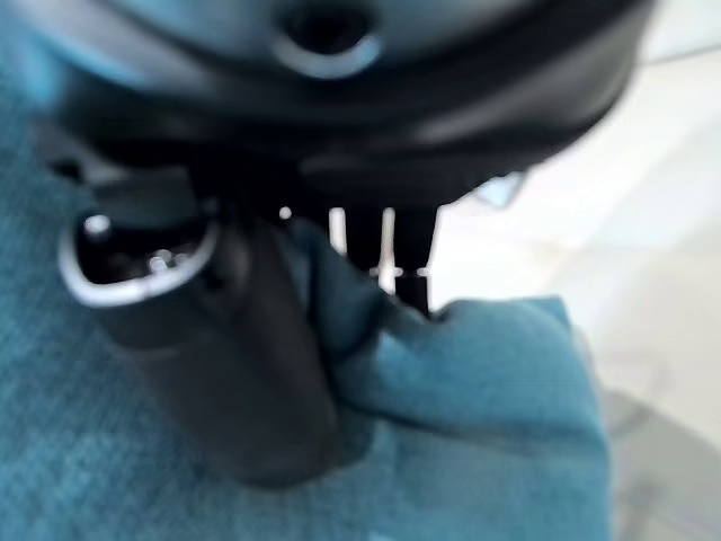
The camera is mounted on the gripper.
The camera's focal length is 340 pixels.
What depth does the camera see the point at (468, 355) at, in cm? Looks like 9.6 centimeters.
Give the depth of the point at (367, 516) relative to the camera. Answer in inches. The camera is 3.6 inches from the point at (367, 516).
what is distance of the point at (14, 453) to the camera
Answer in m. Depth: 0.080 meters.
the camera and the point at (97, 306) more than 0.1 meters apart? No.
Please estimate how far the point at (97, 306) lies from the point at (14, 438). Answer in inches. They're about 2.2 inches apart.
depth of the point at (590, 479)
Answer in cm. 10.4 centimeters from the camera.
